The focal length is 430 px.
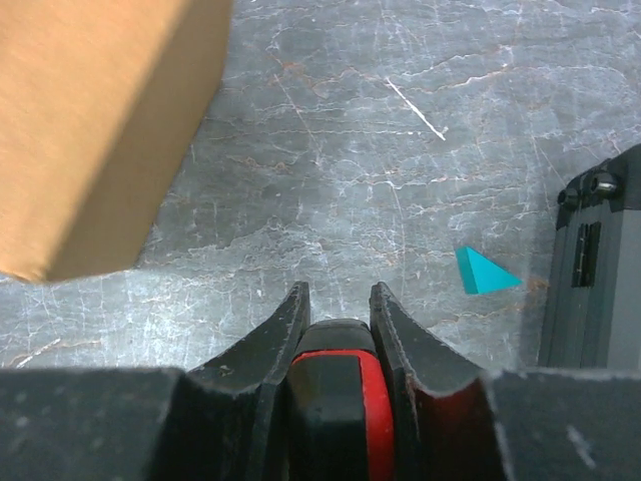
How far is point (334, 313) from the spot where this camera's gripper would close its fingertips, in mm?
174

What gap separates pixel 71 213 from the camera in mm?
157

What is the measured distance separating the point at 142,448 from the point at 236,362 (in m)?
0.051

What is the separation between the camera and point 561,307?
294 mm

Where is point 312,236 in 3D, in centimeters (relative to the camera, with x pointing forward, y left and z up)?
(32.6, 0.5, 0.3)

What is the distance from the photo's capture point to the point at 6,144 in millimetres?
148

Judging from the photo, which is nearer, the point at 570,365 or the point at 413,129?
the point at 570,365

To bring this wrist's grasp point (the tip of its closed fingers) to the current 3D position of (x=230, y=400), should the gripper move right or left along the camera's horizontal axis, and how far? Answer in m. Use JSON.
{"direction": "left", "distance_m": 0.017}

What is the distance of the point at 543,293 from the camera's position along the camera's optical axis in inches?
12.78

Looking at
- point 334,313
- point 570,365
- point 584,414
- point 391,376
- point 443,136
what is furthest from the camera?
point 443,136

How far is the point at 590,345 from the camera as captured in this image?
0.250 m

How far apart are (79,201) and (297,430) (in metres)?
0.125

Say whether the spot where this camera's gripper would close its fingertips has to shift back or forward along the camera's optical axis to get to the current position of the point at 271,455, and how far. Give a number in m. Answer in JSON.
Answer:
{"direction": "back", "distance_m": 0.089}

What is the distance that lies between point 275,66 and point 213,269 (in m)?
0.166

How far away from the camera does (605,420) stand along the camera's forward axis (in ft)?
0.101

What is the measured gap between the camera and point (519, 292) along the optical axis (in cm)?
32.4

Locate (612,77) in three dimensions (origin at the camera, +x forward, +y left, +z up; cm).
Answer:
(35.4, -25.0, 14.0)

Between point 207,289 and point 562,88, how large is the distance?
33.0 cm

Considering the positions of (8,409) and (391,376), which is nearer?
(8,409)

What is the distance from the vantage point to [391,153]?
13.29 inches

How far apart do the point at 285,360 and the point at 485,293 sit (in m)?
0.274

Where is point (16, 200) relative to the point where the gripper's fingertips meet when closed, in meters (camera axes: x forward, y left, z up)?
(0.001, 0.109, 0.030)

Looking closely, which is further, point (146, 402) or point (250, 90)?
point (250, 90)

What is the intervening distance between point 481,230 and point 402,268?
70 mm

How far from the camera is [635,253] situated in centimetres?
23.4

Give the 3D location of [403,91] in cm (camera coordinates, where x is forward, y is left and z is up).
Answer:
(34.6, -6.7, 12.0)

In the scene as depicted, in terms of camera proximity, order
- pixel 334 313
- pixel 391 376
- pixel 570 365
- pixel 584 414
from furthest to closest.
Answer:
pixel 334 313 > pixel 570 365 > pixel 391 376 > pixel 584 414
